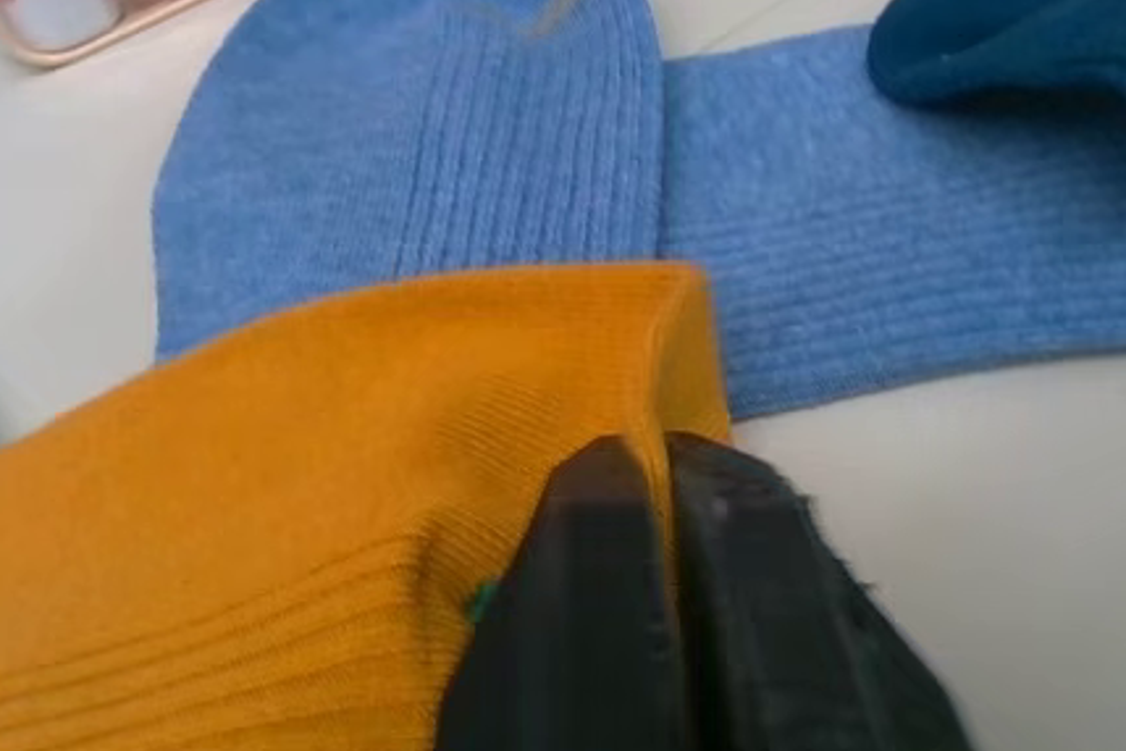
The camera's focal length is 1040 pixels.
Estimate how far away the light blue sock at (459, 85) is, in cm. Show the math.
True span ≈ 8.1 cm
Opposite edges: (172, 145), (658, 45)
Span in pixels = √((658 − 172)² + (145 − 45)²) = 496 px
Depth = focal length × true span / span in pixels = 1040 × 8.1 / 496 = 17.0 cm
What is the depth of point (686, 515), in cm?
7.9
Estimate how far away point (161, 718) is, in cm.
9.2
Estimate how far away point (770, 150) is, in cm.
15.2
